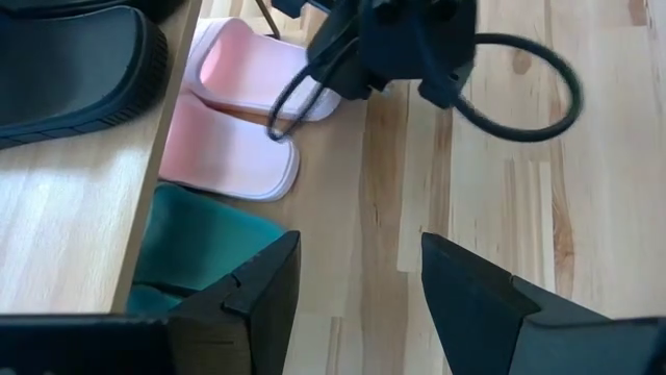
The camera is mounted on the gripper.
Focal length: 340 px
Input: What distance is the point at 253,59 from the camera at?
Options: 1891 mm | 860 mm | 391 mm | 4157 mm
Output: 391 mm
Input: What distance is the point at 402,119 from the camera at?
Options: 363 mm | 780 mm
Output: 363 mm
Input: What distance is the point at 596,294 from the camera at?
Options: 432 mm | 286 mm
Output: 286 mm
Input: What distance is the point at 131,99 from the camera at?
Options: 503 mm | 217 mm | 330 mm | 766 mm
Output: 217 mm
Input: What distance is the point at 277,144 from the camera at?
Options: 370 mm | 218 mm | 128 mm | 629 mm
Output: 370 mm
